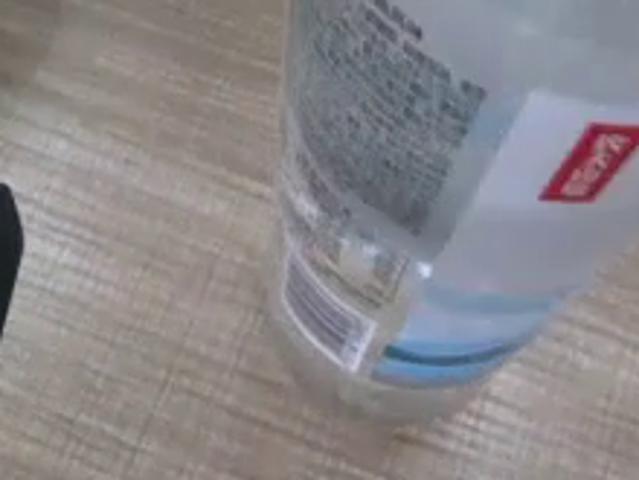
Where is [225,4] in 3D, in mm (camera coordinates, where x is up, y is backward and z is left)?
(65, -261, 26)

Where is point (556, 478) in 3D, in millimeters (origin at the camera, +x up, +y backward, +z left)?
(-56, -219, -55)

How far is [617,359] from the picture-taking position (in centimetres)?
23.1

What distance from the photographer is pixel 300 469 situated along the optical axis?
0.216m

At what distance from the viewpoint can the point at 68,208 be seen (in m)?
0.236

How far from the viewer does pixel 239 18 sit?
260 mm

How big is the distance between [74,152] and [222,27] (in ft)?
0.175

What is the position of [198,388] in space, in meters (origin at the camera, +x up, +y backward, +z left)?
(-0.035, -0.222, 0.029)

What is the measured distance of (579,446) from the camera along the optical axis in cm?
22.3

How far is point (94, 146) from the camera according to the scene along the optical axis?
0.796ft

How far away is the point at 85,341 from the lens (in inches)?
8.80

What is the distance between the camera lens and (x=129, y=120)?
24.6cm

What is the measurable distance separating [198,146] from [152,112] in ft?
0.052

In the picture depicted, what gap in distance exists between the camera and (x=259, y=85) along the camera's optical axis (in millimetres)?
253
